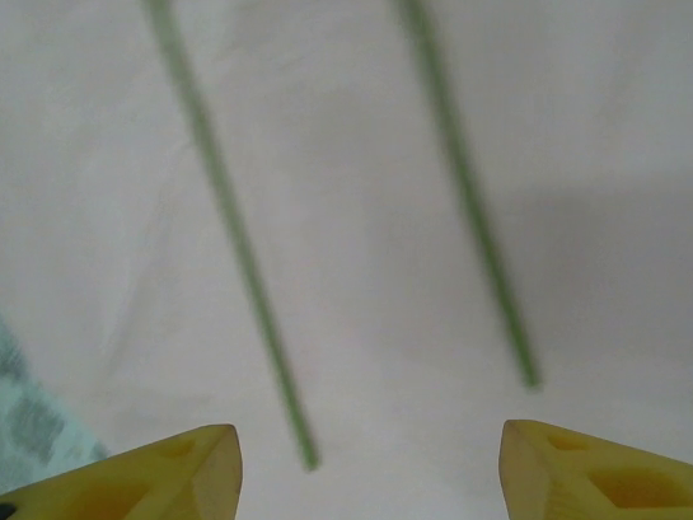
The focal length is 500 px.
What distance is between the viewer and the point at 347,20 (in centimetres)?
19.3

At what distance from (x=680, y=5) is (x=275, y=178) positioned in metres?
0.162

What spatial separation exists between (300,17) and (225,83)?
0.155ft

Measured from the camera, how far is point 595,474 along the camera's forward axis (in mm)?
69

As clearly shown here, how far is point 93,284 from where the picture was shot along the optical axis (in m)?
0.304

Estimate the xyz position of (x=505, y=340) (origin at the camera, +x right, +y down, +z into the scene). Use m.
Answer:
(0.064, 0.032, 0.196)

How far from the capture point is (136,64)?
0.806ft

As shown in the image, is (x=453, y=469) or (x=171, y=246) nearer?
(x=453, y=469)

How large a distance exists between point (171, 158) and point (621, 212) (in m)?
0.204

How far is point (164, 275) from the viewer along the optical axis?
0.274 metres

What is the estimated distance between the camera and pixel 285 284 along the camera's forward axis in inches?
9.38

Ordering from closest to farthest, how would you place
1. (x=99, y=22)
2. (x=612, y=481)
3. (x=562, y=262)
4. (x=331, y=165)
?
(x=612, y=481)
(x=562, y=262)
(x=331, y=165)
(x=99, y=22)

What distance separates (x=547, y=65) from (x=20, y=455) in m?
0.458

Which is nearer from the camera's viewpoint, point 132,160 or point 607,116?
point 607,116

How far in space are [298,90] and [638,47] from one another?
127mm

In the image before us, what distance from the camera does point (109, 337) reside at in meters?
0.310

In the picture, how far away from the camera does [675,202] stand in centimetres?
15.8

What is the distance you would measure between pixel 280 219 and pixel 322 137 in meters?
0.043

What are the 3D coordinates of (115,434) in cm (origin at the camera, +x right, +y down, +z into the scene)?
(-15.4, 11.6, 33.4)

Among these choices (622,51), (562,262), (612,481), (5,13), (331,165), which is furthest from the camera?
(5,13)

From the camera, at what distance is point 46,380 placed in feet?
1.165

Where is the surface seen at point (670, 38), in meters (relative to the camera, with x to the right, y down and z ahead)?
(0.100, -0.069, 0.148)

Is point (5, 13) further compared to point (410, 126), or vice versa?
point (5, 13)
